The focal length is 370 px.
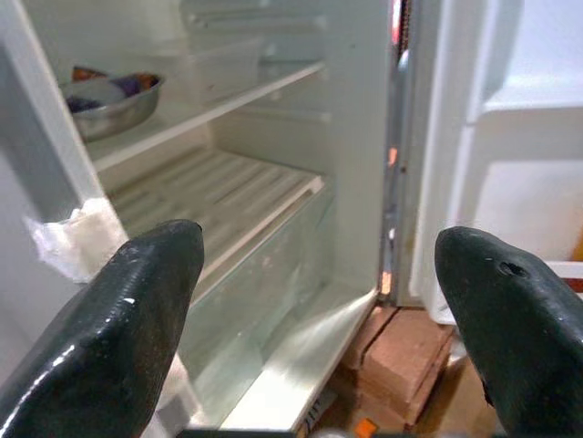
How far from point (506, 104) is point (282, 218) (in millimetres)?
310

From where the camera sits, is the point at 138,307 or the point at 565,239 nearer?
the point at 138,307

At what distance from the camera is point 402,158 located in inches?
20.56

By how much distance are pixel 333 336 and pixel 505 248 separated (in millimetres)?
577

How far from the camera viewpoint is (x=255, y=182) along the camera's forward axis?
0.574 metres

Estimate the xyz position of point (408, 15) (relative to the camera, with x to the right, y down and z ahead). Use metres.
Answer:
(0.134, -0.237, 0.421)

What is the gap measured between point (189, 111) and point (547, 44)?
400 millimetres

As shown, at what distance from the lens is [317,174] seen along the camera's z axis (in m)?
0.596

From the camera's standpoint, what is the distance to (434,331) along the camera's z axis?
67.2 cm

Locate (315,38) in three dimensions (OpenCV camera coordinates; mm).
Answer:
(30, -242, 491)

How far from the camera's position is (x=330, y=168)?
596 mm

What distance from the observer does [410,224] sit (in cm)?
56.7

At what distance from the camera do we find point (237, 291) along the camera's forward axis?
1.549 ft

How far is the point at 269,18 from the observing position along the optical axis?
50.3cm

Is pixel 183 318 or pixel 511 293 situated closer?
pixel 511 293

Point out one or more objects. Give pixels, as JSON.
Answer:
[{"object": "metal bowl", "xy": [108, 99]}]

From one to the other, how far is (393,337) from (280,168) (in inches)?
14.52

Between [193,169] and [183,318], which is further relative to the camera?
[193,169]
